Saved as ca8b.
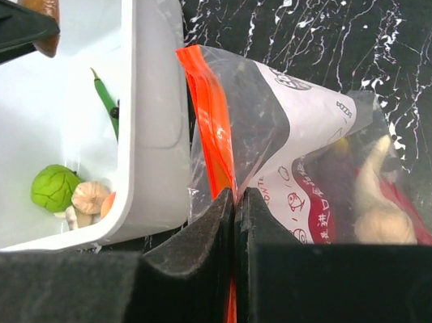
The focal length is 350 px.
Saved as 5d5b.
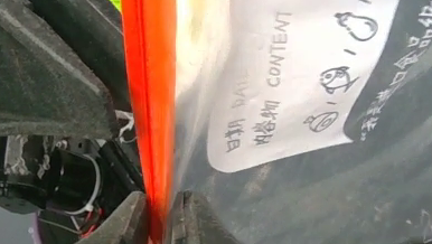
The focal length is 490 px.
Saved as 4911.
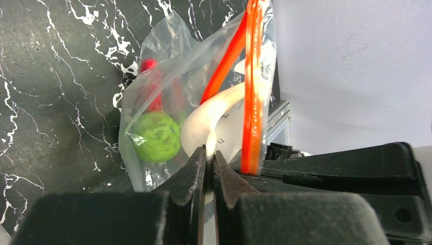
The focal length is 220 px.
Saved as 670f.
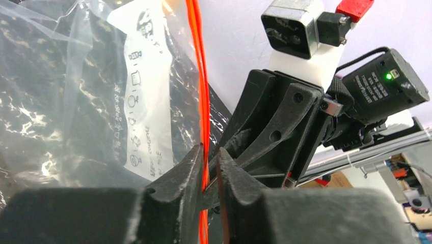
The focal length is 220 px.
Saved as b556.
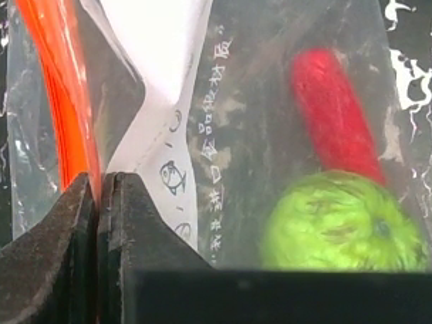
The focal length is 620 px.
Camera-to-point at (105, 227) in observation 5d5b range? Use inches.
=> Approximately 4.3 inches.
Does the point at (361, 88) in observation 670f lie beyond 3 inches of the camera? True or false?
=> True.
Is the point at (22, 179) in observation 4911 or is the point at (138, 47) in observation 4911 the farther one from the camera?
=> The point at (138, 47) in observation 4911.
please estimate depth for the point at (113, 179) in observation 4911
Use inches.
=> Approximately 12.8 inches.
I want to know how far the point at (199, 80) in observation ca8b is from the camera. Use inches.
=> Approximately 6.8 inches.
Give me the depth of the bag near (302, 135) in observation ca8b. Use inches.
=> Approximately 6.9 inches.
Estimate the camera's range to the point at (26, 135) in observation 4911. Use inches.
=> Approximately 9.5 inches.
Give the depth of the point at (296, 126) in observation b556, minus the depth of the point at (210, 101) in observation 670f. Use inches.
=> -13.4 inches.
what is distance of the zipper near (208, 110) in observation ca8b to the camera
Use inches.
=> Approximately 6.3 inches.
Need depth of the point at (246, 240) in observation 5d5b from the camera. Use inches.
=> Approximately 15.3 inches.
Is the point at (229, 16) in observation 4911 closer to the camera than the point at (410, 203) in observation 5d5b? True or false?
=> False.
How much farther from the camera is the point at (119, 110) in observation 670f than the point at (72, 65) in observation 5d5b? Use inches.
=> 12.7 inches.
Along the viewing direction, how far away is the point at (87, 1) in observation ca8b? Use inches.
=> Approximately 22.8 inches.
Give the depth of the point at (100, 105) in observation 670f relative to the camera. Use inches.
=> Approximately 16.0 inches.
